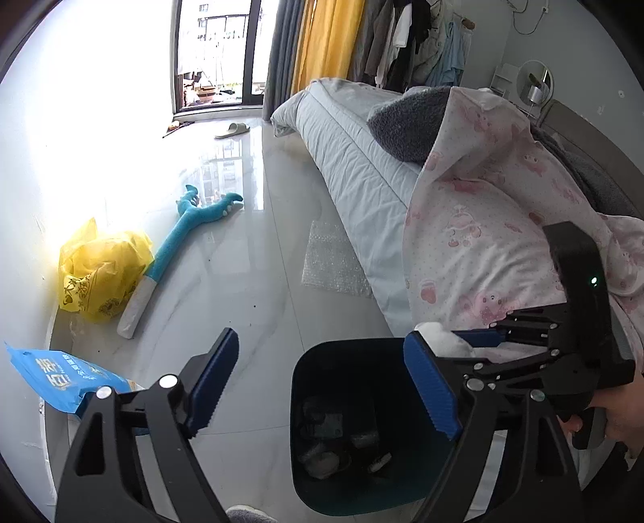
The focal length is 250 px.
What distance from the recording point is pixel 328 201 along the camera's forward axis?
3.195 ft

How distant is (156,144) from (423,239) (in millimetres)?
1694

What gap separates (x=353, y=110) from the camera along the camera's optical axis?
1.832ft

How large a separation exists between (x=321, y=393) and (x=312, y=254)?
42.8 cm

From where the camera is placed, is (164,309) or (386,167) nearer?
(386,167)

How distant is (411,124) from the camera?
0.297m

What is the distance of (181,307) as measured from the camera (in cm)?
58.5

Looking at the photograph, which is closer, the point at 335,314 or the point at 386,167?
the point at 386,167

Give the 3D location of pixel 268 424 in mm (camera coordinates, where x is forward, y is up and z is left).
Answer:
(443, -338, 110)

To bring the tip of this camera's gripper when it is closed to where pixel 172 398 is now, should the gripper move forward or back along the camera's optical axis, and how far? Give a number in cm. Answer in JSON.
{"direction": "back", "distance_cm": 6.4}

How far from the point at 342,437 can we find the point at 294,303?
0.364 meters

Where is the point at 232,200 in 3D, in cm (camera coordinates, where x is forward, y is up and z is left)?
(85.8, 24.4, 32.3)

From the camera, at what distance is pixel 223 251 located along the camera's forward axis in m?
0.734

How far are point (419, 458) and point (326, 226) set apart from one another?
0.753m

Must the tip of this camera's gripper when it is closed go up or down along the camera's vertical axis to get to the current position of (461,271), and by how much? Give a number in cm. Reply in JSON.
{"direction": "up", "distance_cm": 2.9}

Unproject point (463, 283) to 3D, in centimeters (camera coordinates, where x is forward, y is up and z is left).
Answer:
(27.0, -2.0, -17.9)

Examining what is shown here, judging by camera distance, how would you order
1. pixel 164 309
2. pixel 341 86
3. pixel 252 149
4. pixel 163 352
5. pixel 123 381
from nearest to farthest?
pixel 123 381 → pixel 163 352 → pixel 164 309 → pixel 341 86 → pixel 252 149

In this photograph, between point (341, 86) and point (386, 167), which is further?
point (341, 86)

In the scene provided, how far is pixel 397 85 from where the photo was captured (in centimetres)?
139.9

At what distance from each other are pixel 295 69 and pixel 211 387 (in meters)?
1.856

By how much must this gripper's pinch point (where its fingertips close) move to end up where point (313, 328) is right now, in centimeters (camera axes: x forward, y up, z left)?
(48.4, -12.2, 1.5)

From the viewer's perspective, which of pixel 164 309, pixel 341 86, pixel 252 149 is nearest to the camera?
pixel 164 309

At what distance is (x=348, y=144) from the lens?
55.8 cm

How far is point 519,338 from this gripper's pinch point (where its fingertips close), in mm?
181

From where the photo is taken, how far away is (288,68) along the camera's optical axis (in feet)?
4.219

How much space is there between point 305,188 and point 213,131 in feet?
3.098

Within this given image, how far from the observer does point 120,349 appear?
465mm
